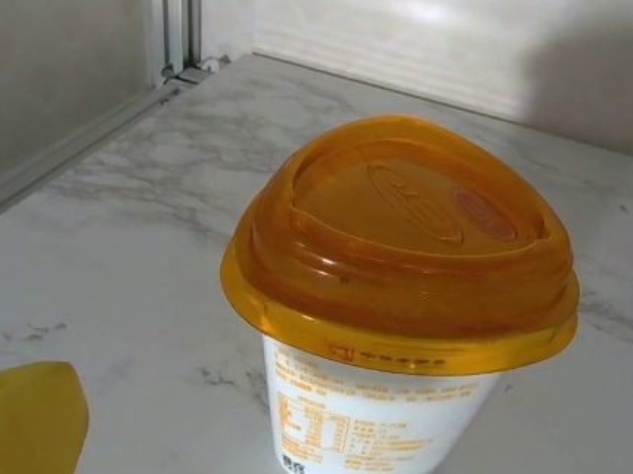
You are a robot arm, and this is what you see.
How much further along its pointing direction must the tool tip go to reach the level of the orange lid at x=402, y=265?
About 0.047 metres.

